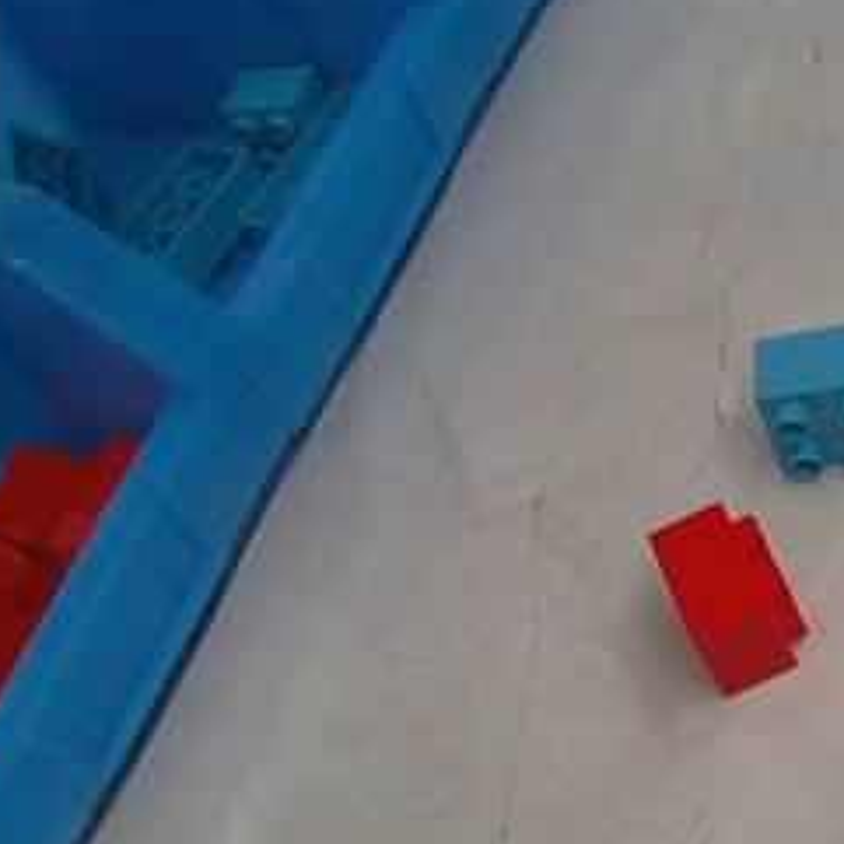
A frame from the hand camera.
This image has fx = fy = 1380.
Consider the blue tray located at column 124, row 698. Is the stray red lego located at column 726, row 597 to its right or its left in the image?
Right
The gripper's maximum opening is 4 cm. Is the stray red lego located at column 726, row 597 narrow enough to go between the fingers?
Yep
